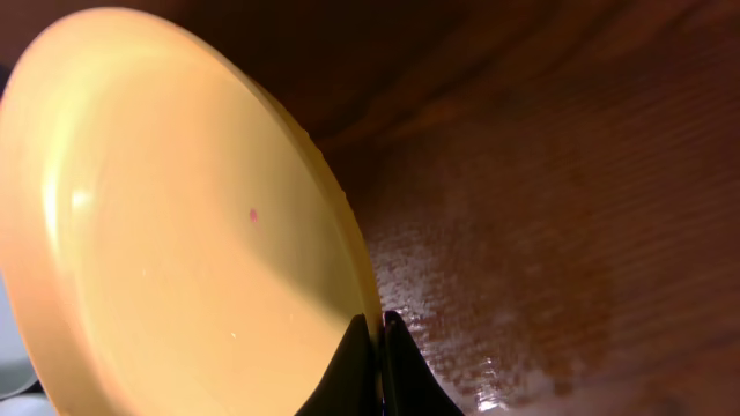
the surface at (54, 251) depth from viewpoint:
0.140 m
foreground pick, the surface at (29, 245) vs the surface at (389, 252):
The surface at (29, 245)
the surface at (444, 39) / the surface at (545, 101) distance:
0.059 m
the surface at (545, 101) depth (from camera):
0.187 m
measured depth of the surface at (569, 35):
0.181 m
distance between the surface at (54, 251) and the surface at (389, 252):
0.148 m
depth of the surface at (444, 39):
0.190 m
